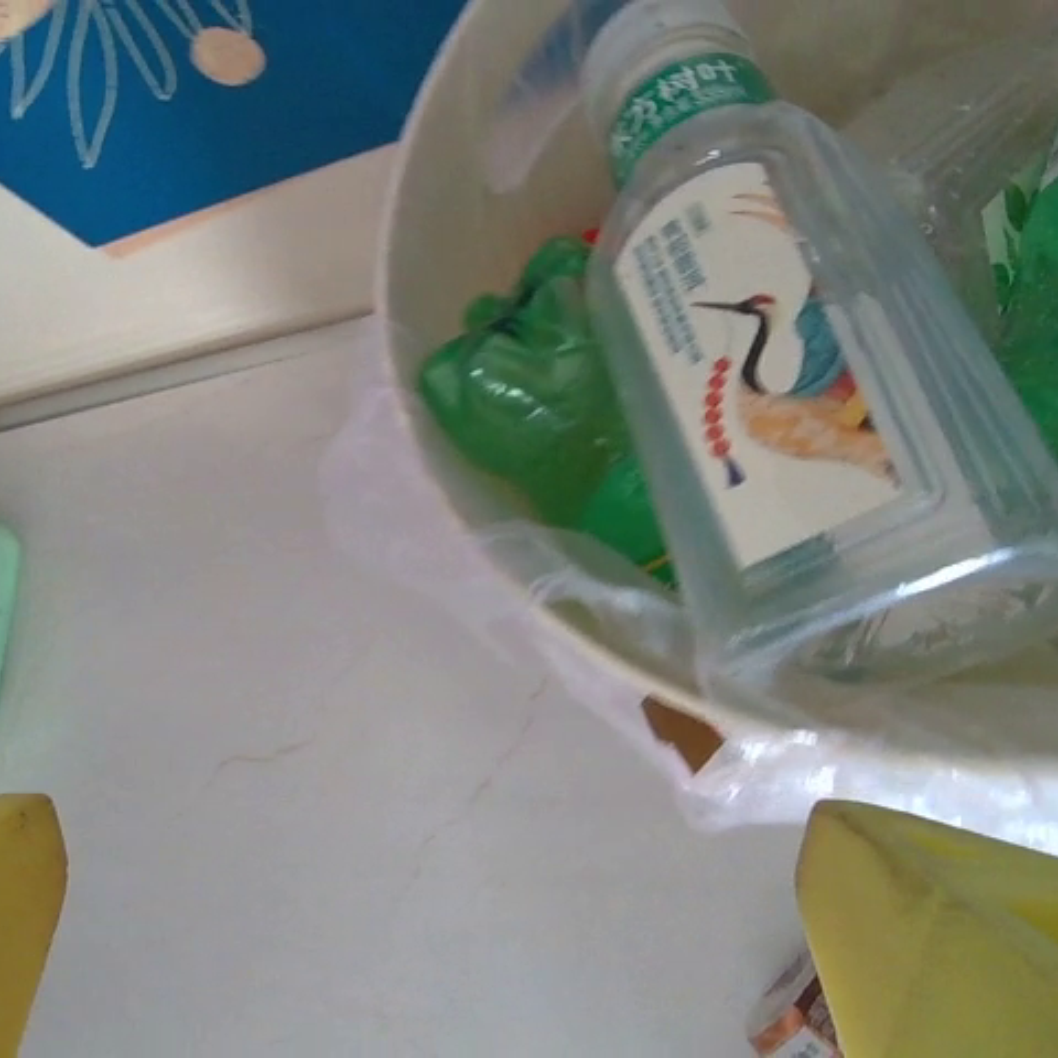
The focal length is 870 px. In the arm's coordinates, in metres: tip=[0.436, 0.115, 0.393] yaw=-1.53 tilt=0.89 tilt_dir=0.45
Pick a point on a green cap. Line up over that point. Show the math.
Green cap: at (691, 93)
Going straight down, the gripper lands at: (776, 827)
Offset right in the image ≈ 0.029 m (measured parallel to the ground, though from here the point appears left of the landing spot)
Offset up in the image ≈ 0.152 m
Image right, in the arm's axes = (cos(yaw), sin(yaw)) = (cos(-1.53), sin(-1.53)) = (0.041, -0.999)
Image up, in the arm's axes = (-sin(yaw), cos(yaw)) = (0.999, 0.041)
Move = offset right * image right + offset up * image up = 0.029 * (0.041, -0.999) + 0.152 * (0.999, 0.041) = (0.153, -0.023) m
Target = tip + move = (0.436, 0.115) + (0.153, -0.023) = (0.589, 0.092) m
Length of the move = sqrt(0.153^2 + (-0.023)^2) = 0.155 m
Already lined up (within 0.02 m)? 0.155 >= 0.02, so no
